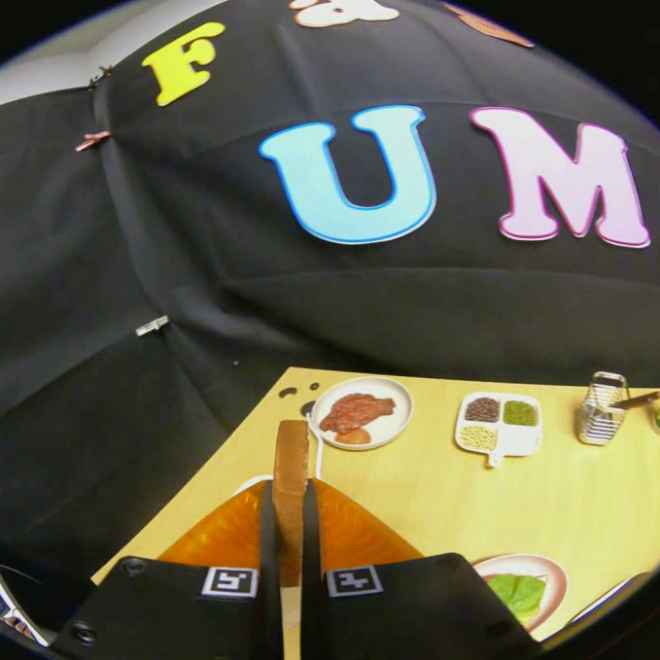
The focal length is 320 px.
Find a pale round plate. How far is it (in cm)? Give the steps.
Position in the image: (382, 388)
Endpoints: (310, 413), (411, 413)
Apparent span = 411 − 310 = 101 px
True span ≈ 20.5 cm
Depth = focal length × true span / apparent span = 320 × 20.5 / 101 = 65.0 cm
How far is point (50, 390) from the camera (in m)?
0.60
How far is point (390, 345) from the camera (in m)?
0.72
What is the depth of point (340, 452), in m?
0.56
